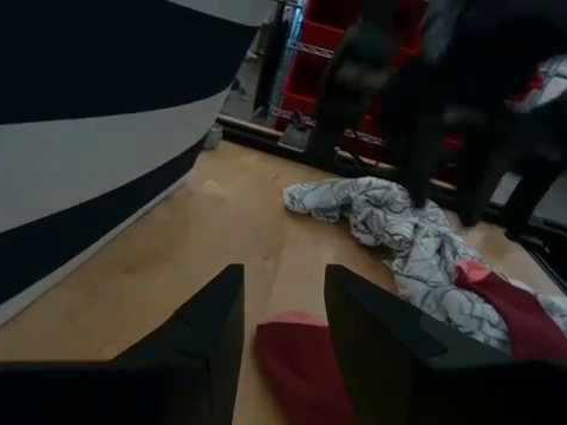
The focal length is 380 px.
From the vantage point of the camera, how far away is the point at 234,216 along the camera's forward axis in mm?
469

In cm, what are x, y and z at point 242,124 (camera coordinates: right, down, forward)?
(-8.6, -18.4, 79.9)

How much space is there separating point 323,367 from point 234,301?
0.726 feet

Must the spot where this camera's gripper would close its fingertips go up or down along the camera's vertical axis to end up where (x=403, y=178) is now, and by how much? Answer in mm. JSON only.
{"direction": "up", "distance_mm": 43}

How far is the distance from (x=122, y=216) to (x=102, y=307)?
0.085 m

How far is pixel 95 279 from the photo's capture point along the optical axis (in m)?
0.305

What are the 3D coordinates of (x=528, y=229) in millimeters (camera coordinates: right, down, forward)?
(434, 31, 712)

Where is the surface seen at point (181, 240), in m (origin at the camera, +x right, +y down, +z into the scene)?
(-0.107, 0.029, 0.391)

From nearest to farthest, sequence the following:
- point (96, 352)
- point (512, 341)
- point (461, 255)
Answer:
point (96, 352) → point (512, 341) → point (461, 255)

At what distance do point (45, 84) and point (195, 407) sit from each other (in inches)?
6.69

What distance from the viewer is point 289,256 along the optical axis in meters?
0.425

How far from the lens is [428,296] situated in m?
0.363

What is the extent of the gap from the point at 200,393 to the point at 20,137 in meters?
0.172

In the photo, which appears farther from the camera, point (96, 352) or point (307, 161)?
point (307, 161)

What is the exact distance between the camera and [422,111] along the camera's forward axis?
25.5 cm

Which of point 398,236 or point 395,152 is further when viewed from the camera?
point 398,236

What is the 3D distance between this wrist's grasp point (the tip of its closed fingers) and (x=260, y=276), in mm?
269

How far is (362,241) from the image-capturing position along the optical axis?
0.482 m

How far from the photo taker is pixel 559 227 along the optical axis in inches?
29.17

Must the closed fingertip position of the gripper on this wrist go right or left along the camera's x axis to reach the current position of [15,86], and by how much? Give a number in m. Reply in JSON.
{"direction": "left", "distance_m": 0.113}

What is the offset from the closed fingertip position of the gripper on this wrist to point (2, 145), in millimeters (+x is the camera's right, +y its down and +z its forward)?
(-128, -51, 53)

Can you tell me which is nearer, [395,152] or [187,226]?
[395,152]

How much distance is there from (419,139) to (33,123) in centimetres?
22.3

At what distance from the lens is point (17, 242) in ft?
0.689

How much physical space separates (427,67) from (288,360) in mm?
231

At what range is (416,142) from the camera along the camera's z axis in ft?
0.842

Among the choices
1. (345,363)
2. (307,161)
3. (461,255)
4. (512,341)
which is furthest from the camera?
(307,161)
